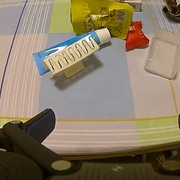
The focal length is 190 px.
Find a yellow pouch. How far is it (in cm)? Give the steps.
Position in the image: (100, 16)
Opposite edges: (70, 14), (131, 21)
Span in pixels = √((131 − 70)² + (21 − 14)²) = 61 px
Real span ≈ 10.9 cm
Distance = focal length × real span ÷ span in pixels = 190 × 10.9 ÷ 61 = 34.0 cm
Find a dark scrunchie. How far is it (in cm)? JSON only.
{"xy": [175, 8], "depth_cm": 38.8}
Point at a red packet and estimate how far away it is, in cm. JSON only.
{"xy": [136, 35], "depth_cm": 34.3}
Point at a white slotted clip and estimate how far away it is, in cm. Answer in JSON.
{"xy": [71, 58], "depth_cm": 27.2}
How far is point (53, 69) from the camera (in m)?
0.256
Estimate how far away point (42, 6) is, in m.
0.395
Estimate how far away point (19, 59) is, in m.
0.312
